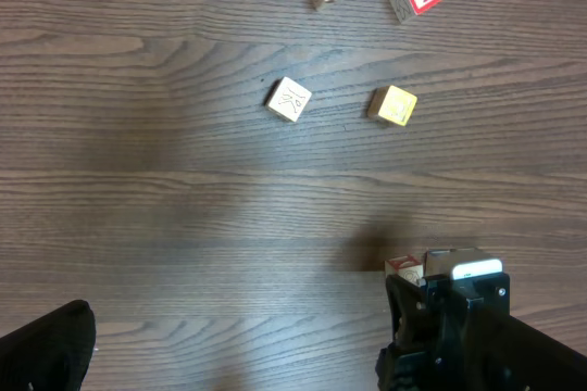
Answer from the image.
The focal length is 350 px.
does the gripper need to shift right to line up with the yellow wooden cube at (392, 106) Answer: Yes
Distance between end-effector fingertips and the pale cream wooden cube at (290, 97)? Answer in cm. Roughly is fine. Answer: About 25cm.
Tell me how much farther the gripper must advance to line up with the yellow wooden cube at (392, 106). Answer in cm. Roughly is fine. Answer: Approximately 26cm.
